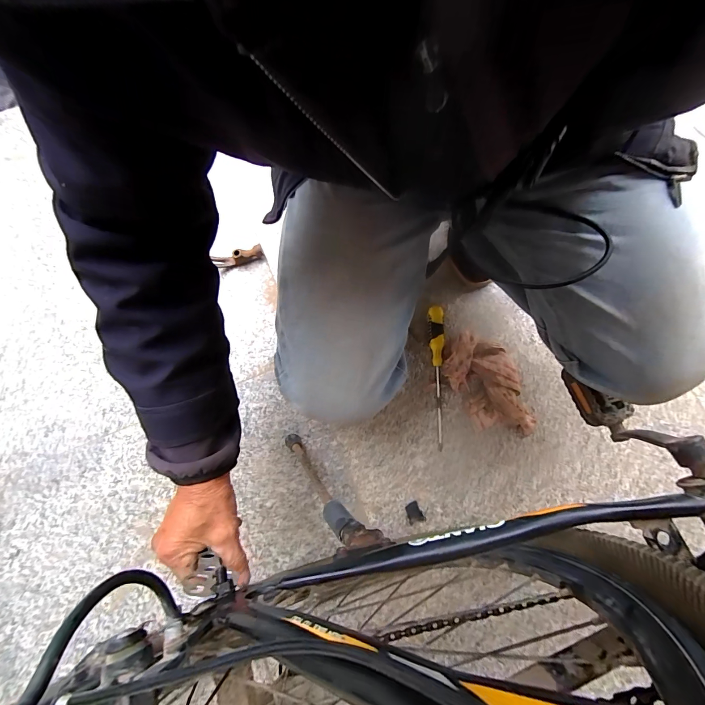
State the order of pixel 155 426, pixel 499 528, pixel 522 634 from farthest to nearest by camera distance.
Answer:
1. pixel 522 634
2. pixel 155 426
3. pixel 499 528

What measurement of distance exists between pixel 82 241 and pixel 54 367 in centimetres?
49.2

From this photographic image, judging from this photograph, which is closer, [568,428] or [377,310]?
[377,310]

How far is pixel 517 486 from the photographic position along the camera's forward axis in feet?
1.80

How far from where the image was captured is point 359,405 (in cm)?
37.2

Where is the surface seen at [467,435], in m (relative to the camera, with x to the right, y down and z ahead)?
(0.201, 0.144, 0.568)

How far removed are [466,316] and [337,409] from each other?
1.200 ft

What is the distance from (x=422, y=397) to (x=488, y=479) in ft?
0.56

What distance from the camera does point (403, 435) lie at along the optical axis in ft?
1.87

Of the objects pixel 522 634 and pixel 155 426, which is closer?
pixel 155 426

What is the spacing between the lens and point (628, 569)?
0.22 metres

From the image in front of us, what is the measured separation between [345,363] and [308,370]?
42mm

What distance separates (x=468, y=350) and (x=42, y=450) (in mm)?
755

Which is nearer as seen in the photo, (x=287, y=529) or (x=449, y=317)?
(x=287, y=529)

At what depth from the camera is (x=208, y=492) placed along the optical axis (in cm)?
31.9

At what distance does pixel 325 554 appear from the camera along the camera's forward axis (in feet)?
1.72

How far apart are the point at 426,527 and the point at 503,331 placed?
1.223 feet

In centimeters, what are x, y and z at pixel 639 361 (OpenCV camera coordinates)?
(30.4, 1.0, 34.5)

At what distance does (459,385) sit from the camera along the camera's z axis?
551 millimetres

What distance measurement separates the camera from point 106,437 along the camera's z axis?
56.4cm

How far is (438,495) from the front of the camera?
0.55 m

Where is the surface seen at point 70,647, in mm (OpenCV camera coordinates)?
(-418, 438, 483)

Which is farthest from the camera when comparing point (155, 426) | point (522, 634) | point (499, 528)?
point (522, 634)
